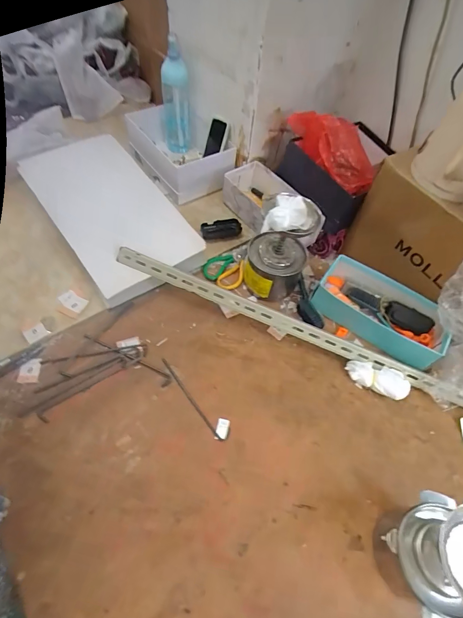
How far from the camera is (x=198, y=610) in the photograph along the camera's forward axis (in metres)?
0.532

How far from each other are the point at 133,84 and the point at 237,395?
4.025ft

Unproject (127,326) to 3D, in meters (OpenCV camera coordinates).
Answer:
(-0.237, 0.040, 0.771)

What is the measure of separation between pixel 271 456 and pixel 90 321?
0.481 meters

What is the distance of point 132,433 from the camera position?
0.667m

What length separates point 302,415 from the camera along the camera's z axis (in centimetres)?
70.6

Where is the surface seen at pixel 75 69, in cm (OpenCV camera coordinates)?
(-52.2, -79.9, 113.5)

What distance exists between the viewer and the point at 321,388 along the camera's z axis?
0.735 metres

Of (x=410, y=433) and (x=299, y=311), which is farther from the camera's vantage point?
(x=299, y=311)

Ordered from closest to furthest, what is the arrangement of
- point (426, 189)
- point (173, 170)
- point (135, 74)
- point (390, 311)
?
point (426, 189) < point (390, 311) < point (173, 170) < point (135, 74)

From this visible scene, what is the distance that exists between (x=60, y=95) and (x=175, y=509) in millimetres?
1293

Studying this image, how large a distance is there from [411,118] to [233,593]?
126.6 cm

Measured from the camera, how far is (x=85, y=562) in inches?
21.69

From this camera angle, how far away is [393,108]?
1.046 m

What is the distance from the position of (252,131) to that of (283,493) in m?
0.914

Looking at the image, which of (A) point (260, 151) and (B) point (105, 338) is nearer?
(B) point (105, 338)

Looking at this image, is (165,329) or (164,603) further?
(165,329)

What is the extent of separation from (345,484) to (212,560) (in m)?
0.275

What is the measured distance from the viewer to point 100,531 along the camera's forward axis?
57.6cm

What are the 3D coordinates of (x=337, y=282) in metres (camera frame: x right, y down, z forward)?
(0.277, -0.069, 0.885)

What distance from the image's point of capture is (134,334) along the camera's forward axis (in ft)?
2.523

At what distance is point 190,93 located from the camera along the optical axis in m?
1.022

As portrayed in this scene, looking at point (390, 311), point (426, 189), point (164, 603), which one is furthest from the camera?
point (390, 311)
